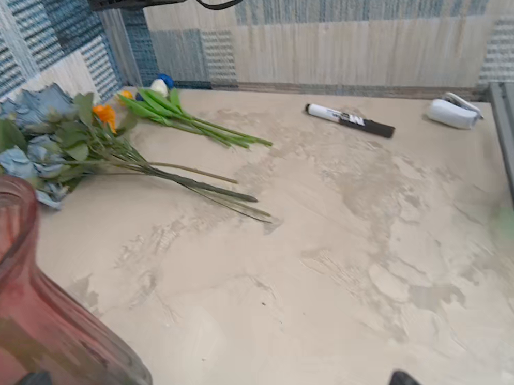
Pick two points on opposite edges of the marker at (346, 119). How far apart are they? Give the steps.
Real size ≈ 14.1 cm
Endpoints: (305, 107), (393, 133)
Size in the image = sqrt((393 - 305)^2 + (133 - 107)^2) = 92 px
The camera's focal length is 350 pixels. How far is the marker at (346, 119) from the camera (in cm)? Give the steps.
Distance from the camera = focal length * real size / size in the image = 350 * 14.1 / 92 = 53.6 cm
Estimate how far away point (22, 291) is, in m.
0.166
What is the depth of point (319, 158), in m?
0.499
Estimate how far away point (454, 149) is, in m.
0.463
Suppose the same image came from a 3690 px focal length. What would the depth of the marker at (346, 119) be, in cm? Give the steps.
Distance from the camera = focal length * real size / size in the image = 3690 * 14.1 / 92 = 565.5 cm
